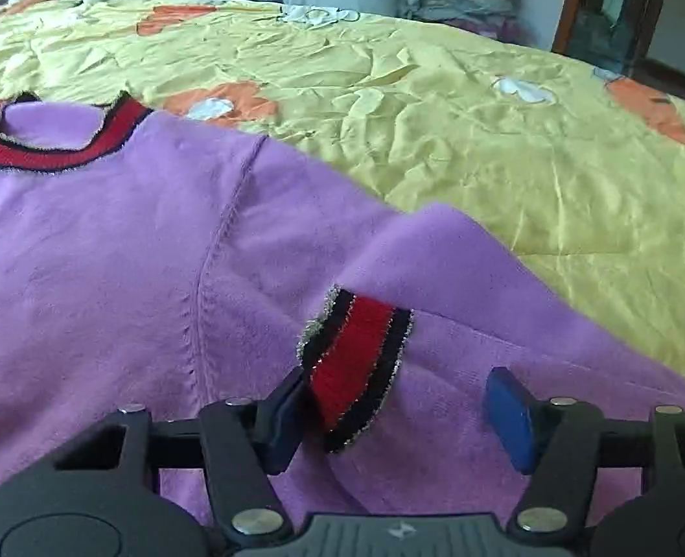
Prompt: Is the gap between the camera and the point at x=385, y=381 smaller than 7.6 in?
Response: Yes

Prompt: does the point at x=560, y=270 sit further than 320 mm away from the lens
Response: No

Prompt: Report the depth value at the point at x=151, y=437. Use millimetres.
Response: About 83 mm

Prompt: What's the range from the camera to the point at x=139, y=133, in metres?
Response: About 0.269 m

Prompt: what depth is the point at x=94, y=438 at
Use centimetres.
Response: About 7.9 cm

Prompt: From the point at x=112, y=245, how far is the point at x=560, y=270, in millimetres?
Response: About 201 mm

